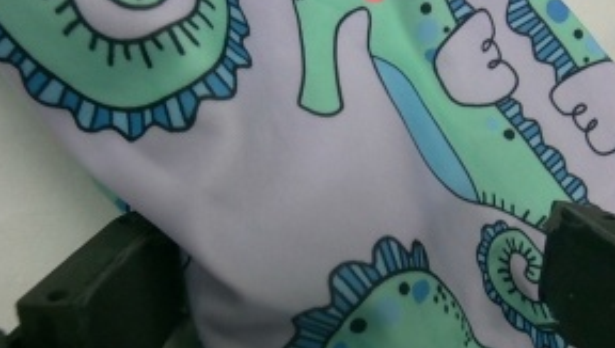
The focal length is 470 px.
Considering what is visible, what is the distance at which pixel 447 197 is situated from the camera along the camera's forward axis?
10.0 centimetres

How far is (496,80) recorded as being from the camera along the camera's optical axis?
0.384 ft

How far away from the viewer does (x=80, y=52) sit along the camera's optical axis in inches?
2.61

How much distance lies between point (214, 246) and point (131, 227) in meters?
0.018

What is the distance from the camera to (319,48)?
0.314 ft

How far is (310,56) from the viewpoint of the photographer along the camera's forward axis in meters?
0.094

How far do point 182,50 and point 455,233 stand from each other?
0.060m

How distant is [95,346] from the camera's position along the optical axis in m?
0.061

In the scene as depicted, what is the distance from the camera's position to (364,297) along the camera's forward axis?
0.228 feet

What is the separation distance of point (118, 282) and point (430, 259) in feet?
0.161

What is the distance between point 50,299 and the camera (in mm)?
61

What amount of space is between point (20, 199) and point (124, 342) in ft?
0.156

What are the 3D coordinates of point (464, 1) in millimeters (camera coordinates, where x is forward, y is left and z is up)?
(114, -38, 42)

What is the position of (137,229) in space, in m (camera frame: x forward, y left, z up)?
(0.075, 0.027, -0.009)

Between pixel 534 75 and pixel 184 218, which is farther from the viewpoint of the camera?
pixel 534 75

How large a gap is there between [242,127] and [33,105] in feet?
0.097

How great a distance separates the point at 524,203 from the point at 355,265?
5.6 centimetres

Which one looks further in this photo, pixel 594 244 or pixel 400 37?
pixel 400 37

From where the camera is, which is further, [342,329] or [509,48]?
[509,48]

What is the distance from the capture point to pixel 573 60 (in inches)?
4.71

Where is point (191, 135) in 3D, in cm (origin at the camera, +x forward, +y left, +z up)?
(6.9, 1.7, 0.6)
